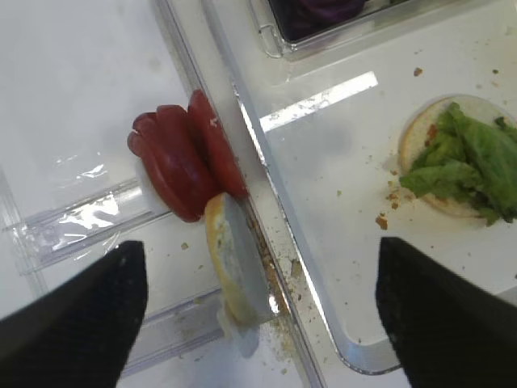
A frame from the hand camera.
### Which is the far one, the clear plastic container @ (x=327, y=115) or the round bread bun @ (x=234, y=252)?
The clear plastic container

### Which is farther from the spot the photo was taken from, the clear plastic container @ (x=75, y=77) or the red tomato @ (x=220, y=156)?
The clear plastic container

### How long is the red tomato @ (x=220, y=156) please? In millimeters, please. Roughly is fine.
About 72 millimetres

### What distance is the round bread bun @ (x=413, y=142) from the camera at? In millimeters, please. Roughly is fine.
About 294 millimetres

